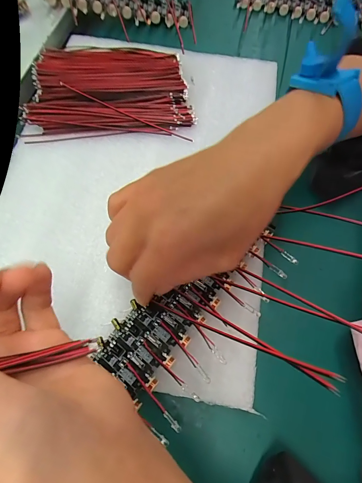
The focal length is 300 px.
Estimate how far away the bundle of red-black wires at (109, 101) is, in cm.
27.5
